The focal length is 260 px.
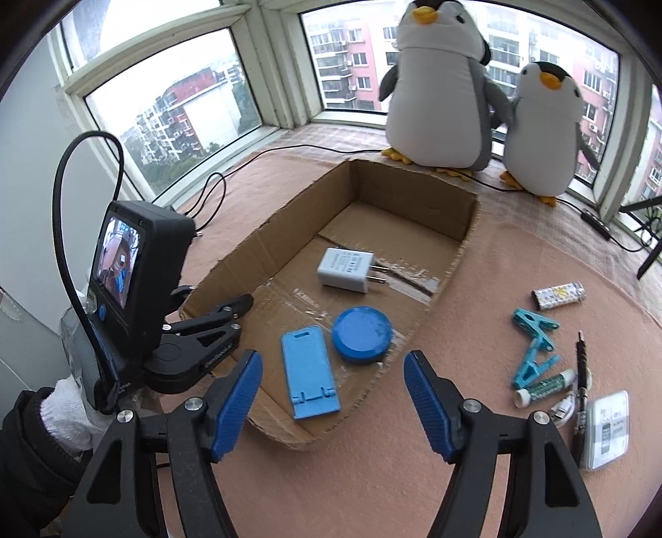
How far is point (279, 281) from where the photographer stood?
0.894ft

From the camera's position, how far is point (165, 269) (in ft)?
0.366

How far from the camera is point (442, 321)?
216 mm

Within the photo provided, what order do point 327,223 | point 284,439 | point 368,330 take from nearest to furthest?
1. point 284,439
2. point 368,330
3. point 327,223

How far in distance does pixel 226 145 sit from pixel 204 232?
298 mm

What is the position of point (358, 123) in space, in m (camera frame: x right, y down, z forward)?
(0.057, -0.367, 0.486)

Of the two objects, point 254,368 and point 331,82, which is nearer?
point 254,368

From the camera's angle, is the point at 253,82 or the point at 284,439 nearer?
the point at 284,439

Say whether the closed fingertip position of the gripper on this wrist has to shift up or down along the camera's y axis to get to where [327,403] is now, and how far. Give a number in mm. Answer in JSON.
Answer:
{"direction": "down", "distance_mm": 53}

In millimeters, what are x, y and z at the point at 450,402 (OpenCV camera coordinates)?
(40, 40, 75)

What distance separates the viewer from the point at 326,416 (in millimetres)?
184

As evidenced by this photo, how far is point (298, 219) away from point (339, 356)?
0.151 meters

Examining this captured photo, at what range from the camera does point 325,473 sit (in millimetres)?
162

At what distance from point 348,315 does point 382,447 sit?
0.114 m

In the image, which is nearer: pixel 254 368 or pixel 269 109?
pixel 254 368

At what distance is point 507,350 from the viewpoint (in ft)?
0.612

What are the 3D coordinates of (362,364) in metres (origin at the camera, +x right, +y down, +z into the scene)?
(0.024, 0.063, 0.202)

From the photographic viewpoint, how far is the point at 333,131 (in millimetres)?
499

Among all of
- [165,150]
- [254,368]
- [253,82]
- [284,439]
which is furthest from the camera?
[253,82]

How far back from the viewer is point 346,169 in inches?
11.23

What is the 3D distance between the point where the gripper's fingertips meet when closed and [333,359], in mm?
83

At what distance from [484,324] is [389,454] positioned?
0.141m

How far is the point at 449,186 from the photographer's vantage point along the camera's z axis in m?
0.221

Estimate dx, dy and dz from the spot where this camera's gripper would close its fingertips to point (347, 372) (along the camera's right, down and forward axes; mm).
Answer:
(11, 33, 71)

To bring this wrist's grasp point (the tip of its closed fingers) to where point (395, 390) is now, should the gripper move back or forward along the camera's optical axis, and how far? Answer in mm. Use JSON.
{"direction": "forward", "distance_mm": 62}

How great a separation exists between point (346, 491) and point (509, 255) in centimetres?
28.7

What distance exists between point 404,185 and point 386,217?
0.047 m
